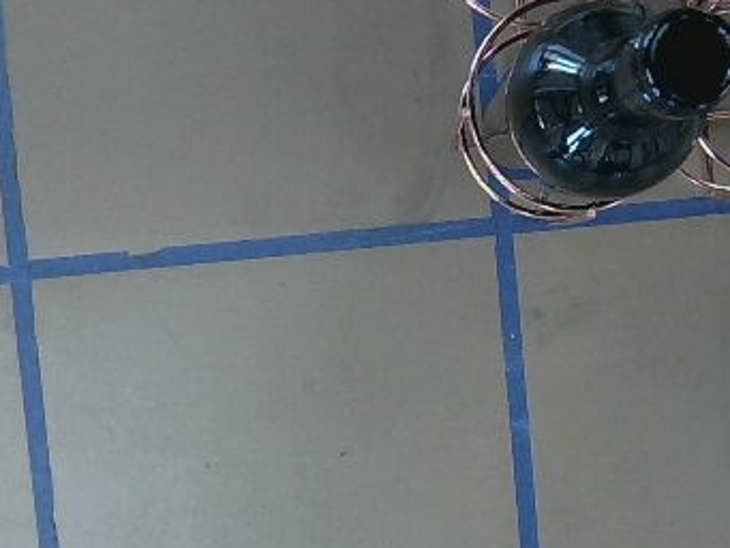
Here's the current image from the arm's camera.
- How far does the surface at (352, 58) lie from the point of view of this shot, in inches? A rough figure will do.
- ~20in
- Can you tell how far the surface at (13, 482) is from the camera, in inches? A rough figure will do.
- ~21in
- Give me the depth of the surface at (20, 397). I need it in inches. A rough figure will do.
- ~20in
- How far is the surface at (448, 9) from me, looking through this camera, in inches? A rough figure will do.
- ~20in
